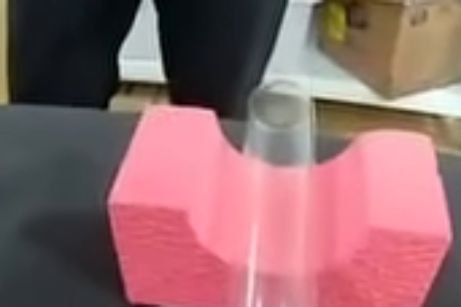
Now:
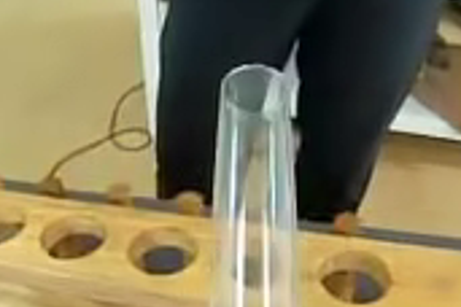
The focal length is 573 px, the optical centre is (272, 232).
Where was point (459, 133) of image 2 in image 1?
[383, 97]
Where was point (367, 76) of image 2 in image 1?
[221, 5]
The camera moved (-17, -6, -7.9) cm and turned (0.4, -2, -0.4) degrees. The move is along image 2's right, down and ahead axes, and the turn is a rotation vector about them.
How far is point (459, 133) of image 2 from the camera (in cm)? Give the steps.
Match in image 1: (383, 97)
Lens distortion: too large to triangulate
Depth ≈ 144.4 cm
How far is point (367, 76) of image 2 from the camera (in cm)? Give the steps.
Match in image 1: (221, 5)
Lens distortion: too large to triangulate
Depth ≈ 74.2 cm
